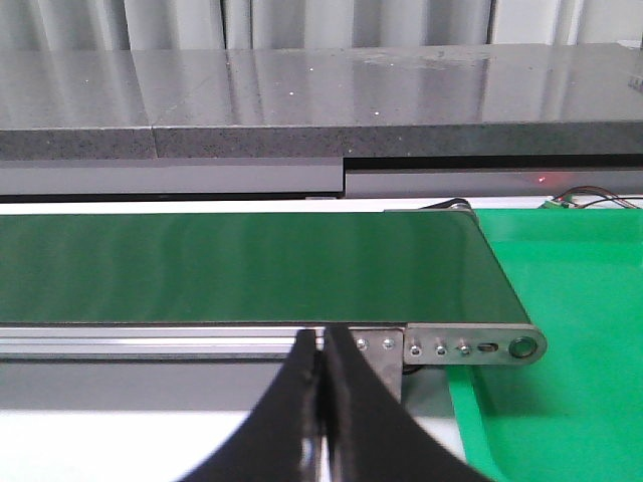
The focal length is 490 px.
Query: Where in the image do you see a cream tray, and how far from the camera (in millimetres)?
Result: No cream tray in view.
Query: Compare the depth of the spot at pixel (106, 418) and the spot at pixel (592, 330). Which is farther?
Result: The spot at pixel (592, 330).
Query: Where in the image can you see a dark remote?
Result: Not in view.
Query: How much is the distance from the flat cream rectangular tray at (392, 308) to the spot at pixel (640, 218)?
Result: Not in the image.
Query: Give me the depth of the spot at pixel (626, 17).
Result: 1064 mm.
